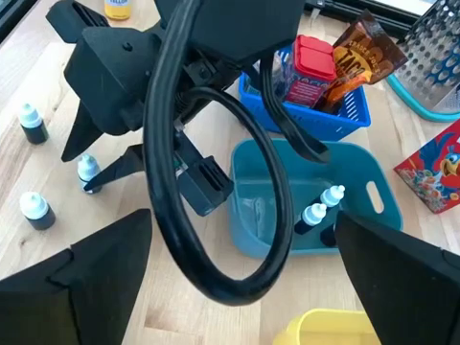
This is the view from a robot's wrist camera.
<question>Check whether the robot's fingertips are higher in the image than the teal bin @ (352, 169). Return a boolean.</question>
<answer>False.</answer>
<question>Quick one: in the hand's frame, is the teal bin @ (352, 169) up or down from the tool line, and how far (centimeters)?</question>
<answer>In the tool frame, the vertical correction needed to align with the teal bin @ (352, 169) is 5.8 centimeters down.</answer>
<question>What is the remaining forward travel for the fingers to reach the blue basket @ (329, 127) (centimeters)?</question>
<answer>25.3 centimeters or so.</answer>
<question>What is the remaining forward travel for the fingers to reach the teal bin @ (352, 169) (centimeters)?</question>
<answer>21.1 centimeters or so.</answer>
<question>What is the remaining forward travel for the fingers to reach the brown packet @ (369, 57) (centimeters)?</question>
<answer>26.6 centimeters or so.</answer>
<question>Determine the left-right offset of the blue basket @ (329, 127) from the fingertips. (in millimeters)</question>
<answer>Close to 116 millimeters to the right.</answer>
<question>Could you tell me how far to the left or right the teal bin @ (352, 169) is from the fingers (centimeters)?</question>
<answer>Close to 13.1 centimeters to the right.</answer>
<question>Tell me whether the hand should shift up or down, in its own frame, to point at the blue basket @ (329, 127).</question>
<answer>In the gripper's frame, the vertical direction toward the blue basket @ (329, 127) is down.</answer>
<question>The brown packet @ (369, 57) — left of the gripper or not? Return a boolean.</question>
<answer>False</answer>
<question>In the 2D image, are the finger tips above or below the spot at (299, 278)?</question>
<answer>The finger tips appear above the spot at (299, 278) in the 2D image.</answer>
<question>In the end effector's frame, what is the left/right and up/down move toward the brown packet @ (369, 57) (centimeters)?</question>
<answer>Move 15.5 centimeters to the right and 5.3 centimeters up.</answer>
